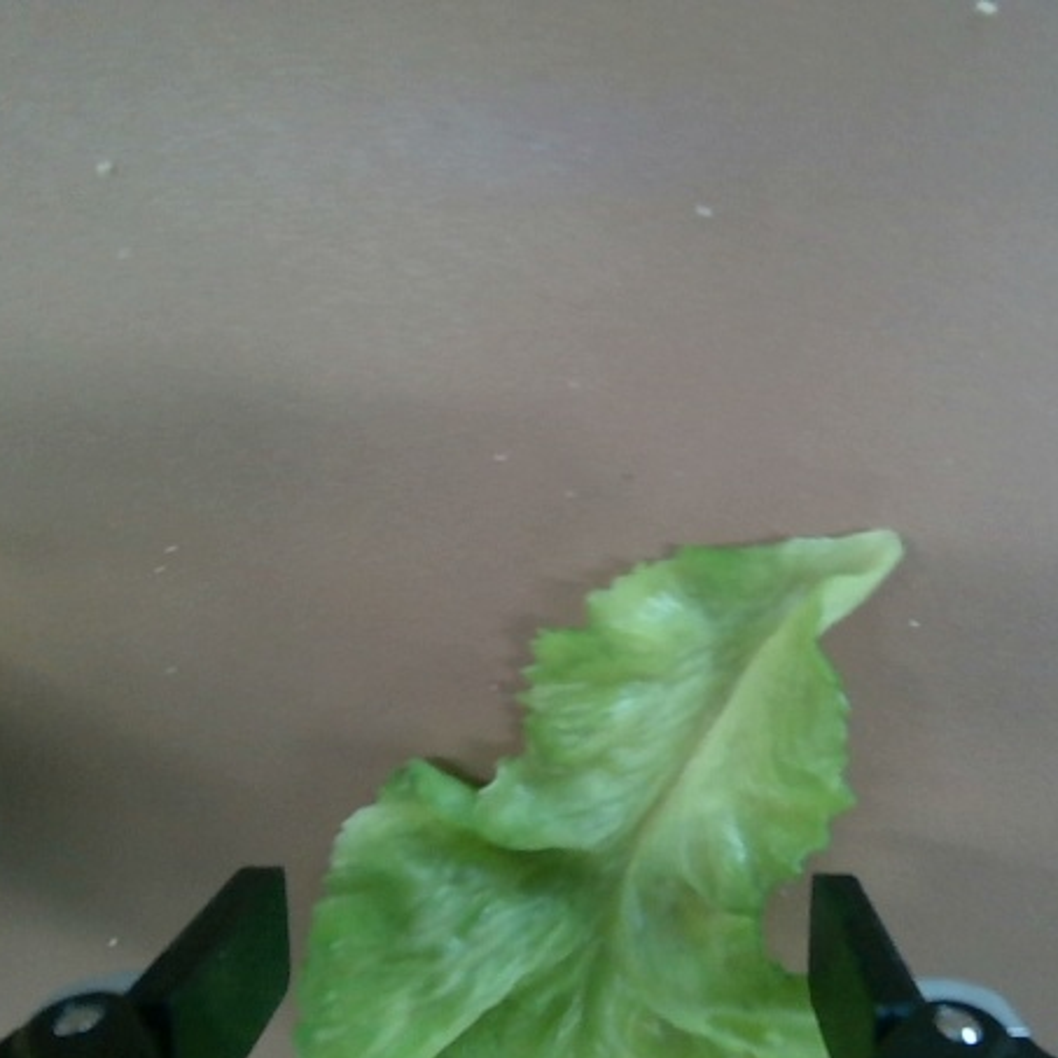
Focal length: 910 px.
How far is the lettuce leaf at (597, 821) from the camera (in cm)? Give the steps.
Actual size ≈ 8.5 cm
Edges: (382, 792), (812, 850)
Size in pixels = √((812 - 382)² + (850 - 792)²) = 434 px
Depth = focal length · actual size / size in pixels = 910 · 8.5 / 434 = 17.8 cm
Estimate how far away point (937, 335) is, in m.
0.158
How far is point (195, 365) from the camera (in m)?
0.175
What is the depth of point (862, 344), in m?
0.160
